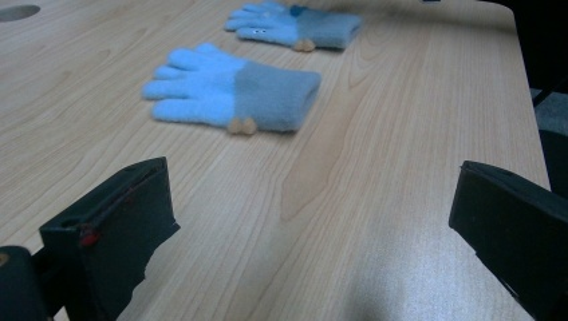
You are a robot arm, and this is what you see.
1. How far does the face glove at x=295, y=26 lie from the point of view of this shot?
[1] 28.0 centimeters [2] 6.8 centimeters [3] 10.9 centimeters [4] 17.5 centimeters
1
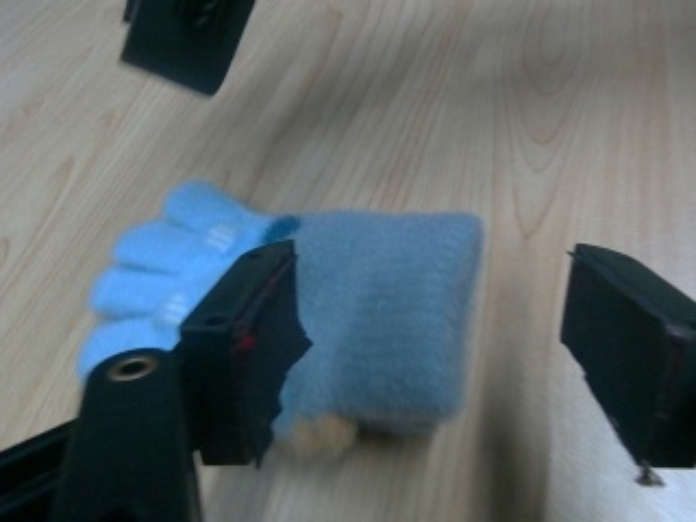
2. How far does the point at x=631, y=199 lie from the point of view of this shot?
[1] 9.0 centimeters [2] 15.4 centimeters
2
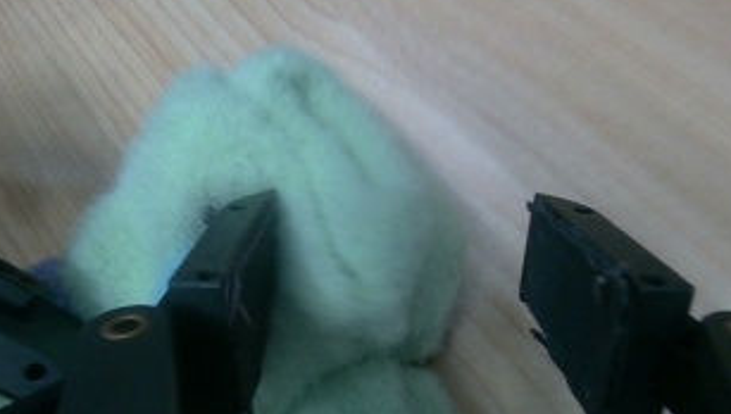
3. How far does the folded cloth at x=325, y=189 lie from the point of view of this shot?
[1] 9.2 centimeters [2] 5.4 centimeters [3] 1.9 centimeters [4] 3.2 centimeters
1
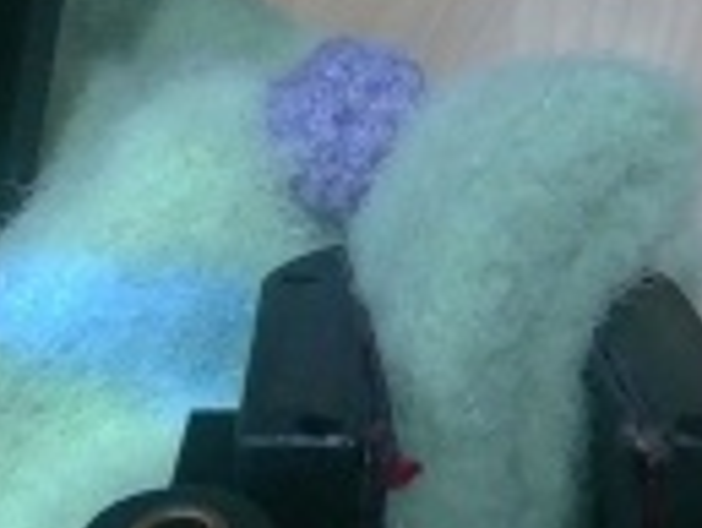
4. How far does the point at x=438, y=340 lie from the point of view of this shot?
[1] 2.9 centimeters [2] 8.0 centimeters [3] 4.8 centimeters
2
